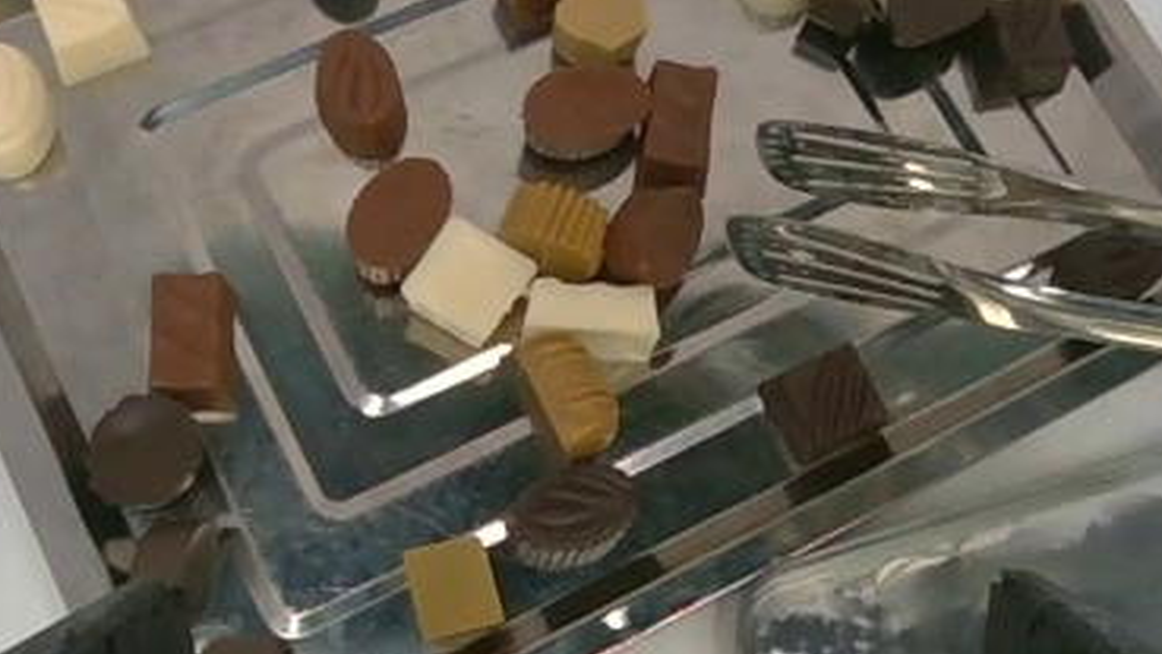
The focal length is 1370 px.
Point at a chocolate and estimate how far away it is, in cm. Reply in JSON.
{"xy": [399, 213], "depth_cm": 36.7}
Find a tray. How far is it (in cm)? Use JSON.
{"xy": [371, 456], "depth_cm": 36.3}
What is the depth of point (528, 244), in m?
0.365
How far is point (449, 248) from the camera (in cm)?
36.3
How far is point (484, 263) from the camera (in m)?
0.363
